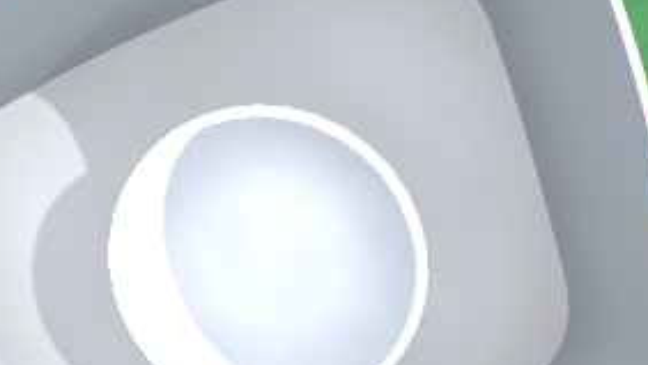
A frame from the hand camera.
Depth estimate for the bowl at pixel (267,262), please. 15.5 cm.
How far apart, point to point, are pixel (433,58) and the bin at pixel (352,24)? 2.6 cm.
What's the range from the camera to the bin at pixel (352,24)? 14.9 cm.
